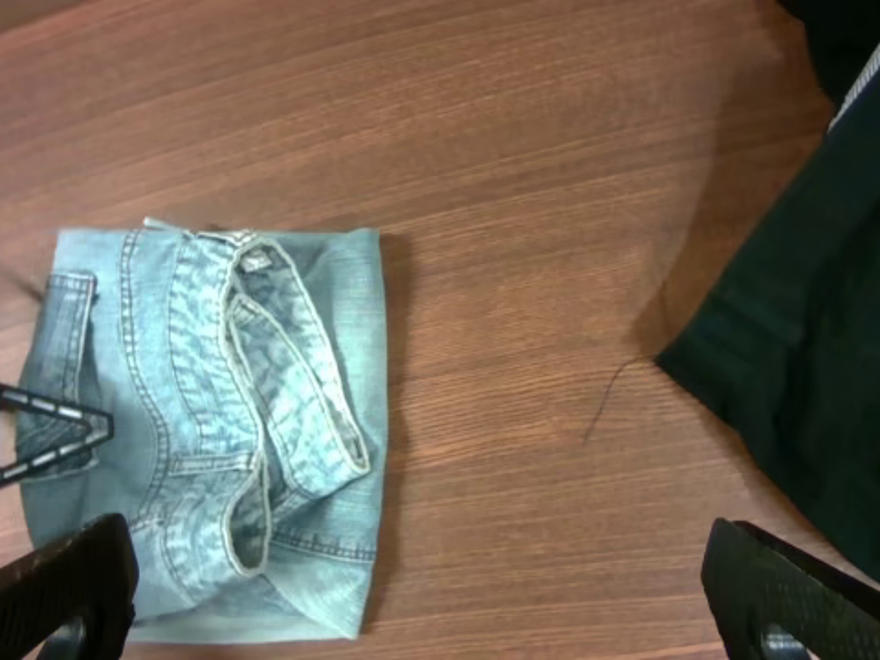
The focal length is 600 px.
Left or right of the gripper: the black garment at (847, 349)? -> Right
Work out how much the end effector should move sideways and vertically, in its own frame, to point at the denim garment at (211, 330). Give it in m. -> Left by 0.117 m, down by 0.059 m
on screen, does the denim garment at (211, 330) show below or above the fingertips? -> Above
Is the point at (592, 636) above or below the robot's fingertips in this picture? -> Below
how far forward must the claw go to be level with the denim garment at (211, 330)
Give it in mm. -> Approximately 211 mm
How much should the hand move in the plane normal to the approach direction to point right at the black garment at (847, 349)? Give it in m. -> Right by 0.195 m, down by 0.053 m
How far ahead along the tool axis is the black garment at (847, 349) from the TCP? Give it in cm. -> Approximately 17.9 cm
